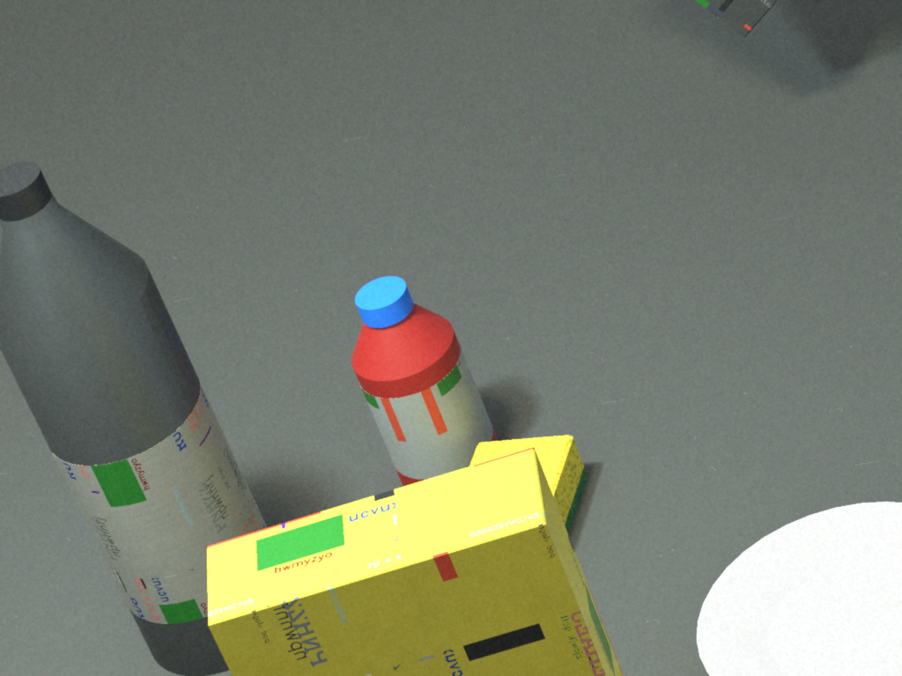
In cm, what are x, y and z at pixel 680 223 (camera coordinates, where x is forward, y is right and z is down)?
(204.6, 14.1, -7.0)

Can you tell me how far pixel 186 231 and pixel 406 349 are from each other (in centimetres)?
40.9

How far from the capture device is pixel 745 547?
5.848 ft

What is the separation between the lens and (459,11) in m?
2.34

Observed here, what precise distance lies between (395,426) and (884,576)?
306 mm

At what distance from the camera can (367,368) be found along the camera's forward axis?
1.86 metres

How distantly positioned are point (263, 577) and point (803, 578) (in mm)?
332

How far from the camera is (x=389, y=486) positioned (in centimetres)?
192.6

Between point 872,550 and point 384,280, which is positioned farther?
point 384,280

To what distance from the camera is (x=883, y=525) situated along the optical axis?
174.2cm

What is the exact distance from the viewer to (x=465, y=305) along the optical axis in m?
2.05

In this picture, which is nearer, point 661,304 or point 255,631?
point 255,631

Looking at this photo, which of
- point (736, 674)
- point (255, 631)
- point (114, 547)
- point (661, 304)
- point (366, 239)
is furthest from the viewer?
point (366, 239)

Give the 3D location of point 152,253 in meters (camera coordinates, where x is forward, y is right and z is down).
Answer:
(2.214, -0.198, -0.056)

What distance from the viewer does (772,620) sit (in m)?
1.72

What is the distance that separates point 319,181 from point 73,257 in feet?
1.72

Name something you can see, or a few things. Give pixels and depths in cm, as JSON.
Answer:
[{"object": "bottle", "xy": [120, 415], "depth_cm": 173.8}]

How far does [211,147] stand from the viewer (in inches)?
90.59
